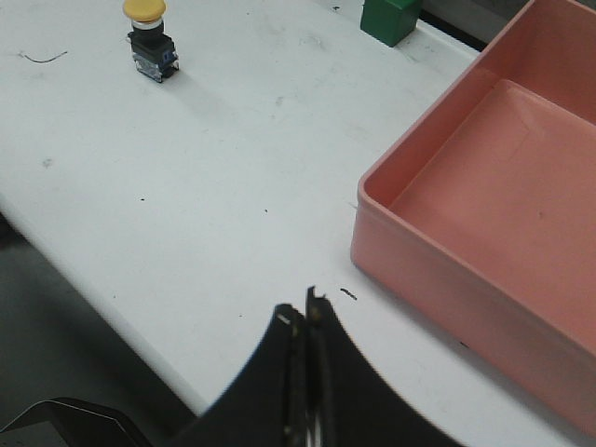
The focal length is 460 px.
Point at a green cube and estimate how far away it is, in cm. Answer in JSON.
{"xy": [387, 19], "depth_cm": 50.8}
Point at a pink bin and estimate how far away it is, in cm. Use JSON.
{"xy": [477, 218], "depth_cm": 40.7}
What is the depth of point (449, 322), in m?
0.335
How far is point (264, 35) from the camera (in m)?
0.526
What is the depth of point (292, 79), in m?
0.492
